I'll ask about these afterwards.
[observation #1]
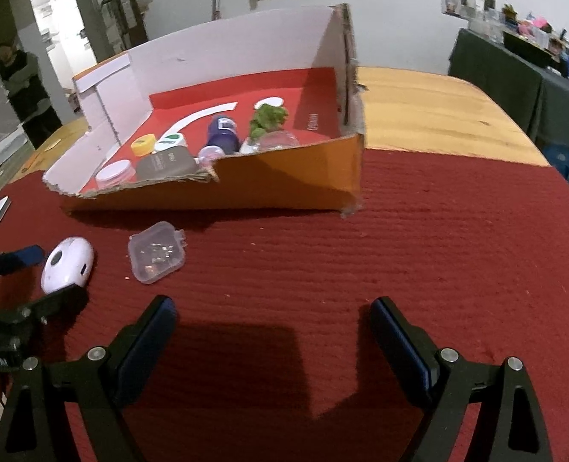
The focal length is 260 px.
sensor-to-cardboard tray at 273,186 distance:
14 centimetres
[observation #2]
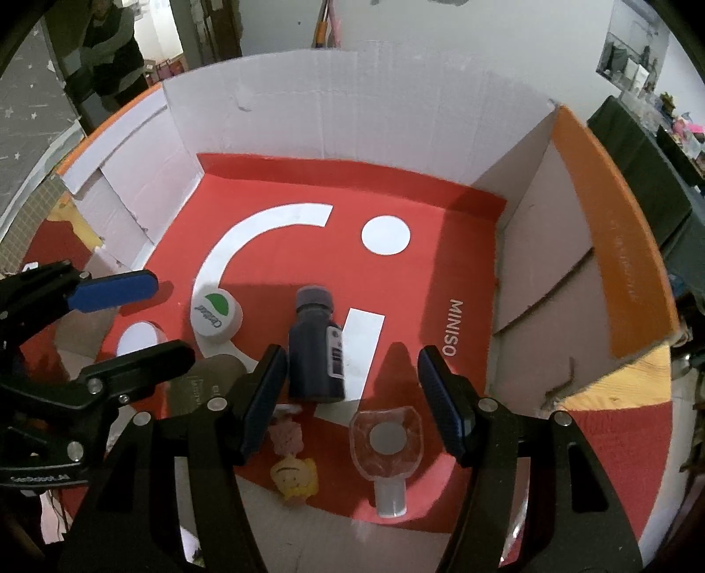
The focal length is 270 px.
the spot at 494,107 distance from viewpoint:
11 centimetres
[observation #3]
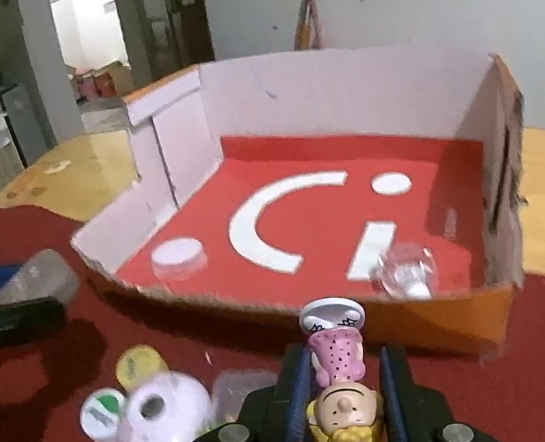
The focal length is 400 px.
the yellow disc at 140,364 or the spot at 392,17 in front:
the yellow disc at 140,364
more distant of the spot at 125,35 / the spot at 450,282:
the spot at 125,35
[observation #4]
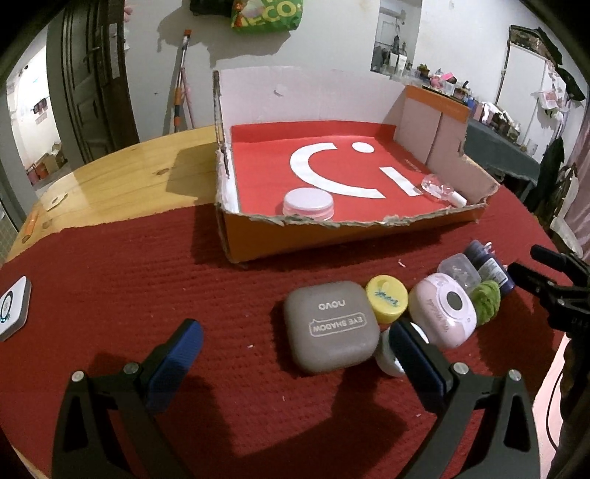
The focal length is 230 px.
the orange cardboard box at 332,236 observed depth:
13 centimetres
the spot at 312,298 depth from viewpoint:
12 centimetres
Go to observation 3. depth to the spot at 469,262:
23 centimetres
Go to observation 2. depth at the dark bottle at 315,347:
12 centimetres
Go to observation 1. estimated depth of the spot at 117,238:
17 centimetres
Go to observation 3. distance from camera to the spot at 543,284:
20 centimetres
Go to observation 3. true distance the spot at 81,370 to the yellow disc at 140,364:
6 centimetres
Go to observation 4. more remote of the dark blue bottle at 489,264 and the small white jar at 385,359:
the dark blue bottle
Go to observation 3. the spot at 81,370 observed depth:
23 centimetres
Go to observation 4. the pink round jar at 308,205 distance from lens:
16 centimetres
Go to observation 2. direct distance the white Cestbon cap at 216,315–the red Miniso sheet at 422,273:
12 centimetres
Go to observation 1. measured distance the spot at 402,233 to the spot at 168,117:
31 centimetres
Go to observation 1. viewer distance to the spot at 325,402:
9 centimetres
